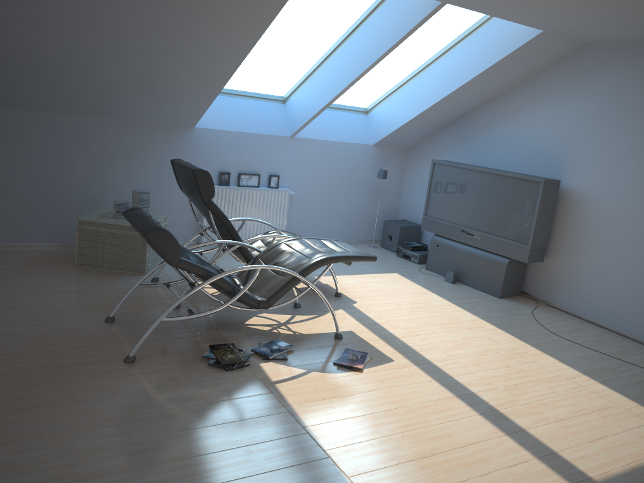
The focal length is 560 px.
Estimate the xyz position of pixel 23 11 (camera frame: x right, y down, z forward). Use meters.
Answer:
(-2.36, -1.82, 4.42)

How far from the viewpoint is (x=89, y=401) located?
332cm

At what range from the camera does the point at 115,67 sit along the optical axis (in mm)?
5369

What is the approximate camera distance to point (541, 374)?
4.51 metres

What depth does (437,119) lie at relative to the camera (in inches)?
301

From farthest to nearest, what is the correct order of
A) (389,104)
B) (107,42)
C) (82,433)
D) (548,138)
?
(389,104)
(548,138)
(107,42)
(82,433)

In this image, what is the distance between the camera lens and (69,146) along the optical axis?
6252mm

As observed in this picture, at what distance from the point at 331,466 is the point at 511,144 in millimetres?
5169

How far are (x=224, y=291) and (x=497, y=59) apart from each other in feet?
13.6

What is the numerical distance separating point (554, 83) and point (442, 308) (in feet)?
9.59

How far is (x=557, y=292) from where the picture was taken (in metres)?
6.39

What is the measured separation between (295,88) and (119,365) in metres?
4.70

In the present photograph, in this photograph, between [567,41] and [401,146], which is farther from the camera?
[401,146]

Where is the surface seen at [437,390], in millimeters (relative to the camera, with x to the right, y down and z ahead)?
(831, 1071, 4015)

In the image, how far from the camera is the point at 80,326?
171 inches

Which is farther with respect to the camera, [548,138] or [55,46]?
[548,138]

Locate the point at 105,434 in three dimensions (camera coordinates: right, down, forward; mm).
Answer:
(-1168, 1046, 3017)

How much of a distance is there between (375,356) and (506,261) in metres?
2.72

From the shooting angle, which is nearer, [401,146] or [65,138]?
[65,138]

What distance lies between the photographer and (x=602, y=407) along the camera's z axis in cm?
407

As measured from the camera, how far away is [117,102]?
6037 millimetres

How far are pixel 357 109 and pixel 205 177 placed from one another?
4.03m

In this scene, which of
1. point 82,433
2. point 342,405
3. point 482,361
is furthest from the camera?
point 482,361
